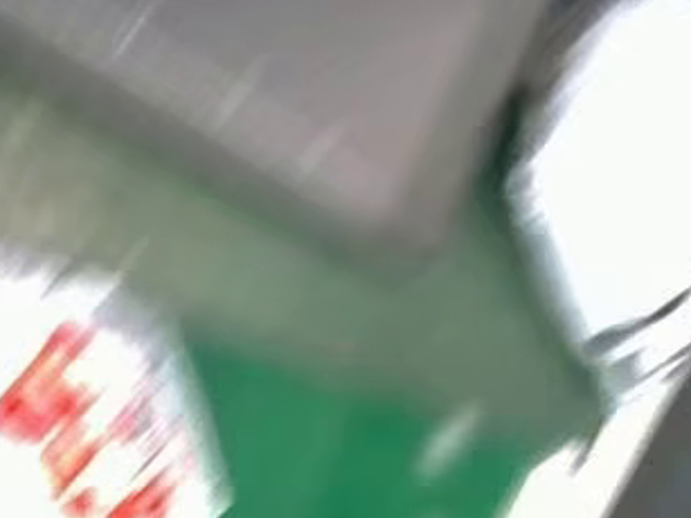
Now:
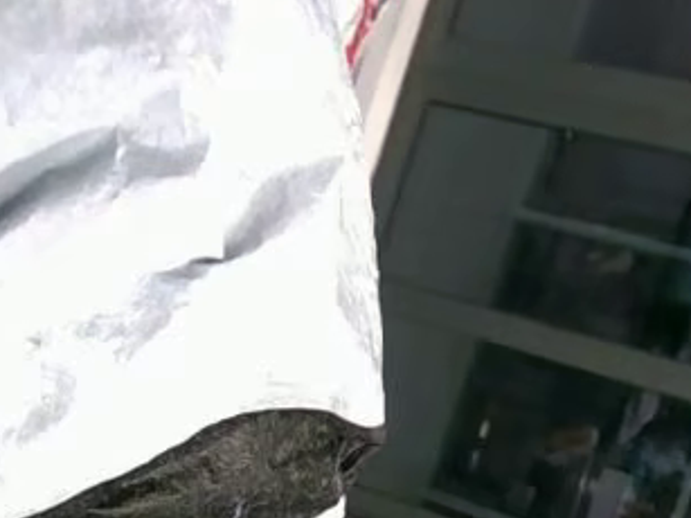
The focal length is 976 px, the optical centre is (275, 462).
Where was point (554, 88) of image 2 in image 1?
out of view
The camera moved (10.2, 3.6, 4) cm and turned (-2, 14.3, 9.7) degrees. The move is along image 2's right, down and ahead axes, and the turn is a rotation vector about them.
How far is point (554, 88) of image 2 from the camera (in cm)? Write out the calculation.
Match in image 1: out of view, so can't triangulate
Depth by eye ≈ 232.3 cm
